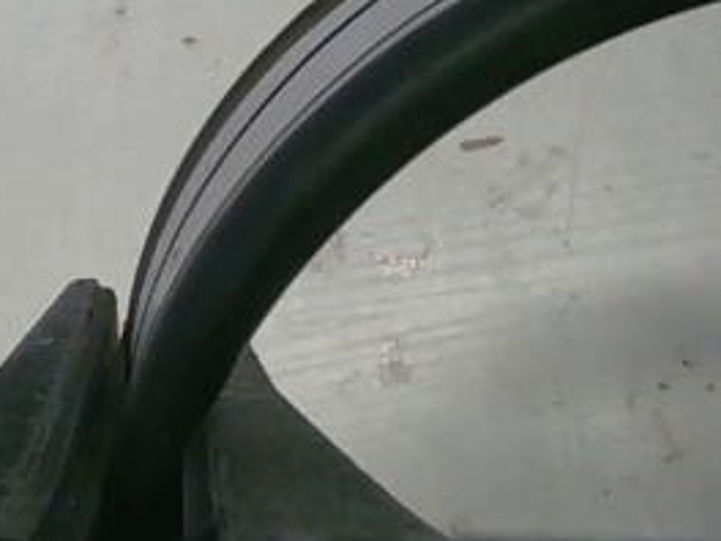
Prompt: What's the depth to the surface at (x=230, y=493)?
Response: 0.084 m

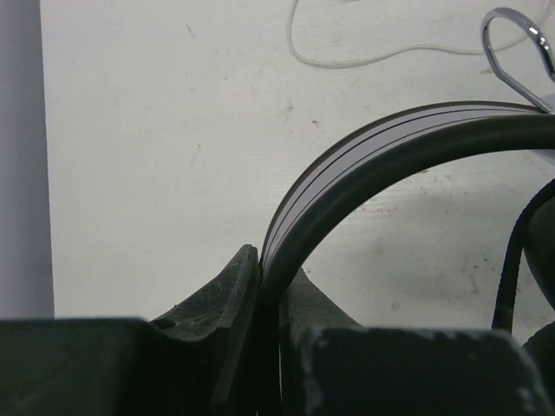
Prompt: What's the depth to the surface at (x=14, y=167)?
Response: 0.426 m

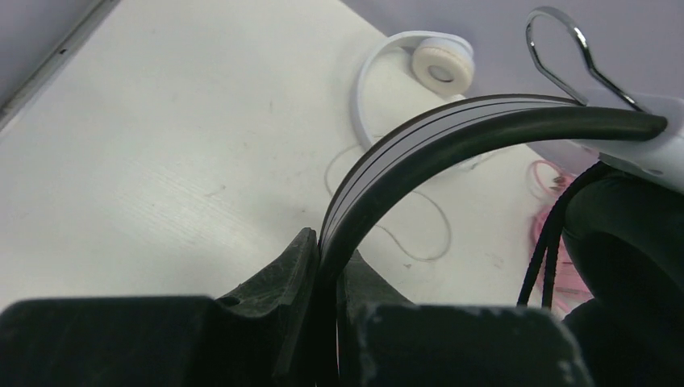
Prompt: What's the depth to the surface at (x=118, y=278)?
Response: 0.346 m

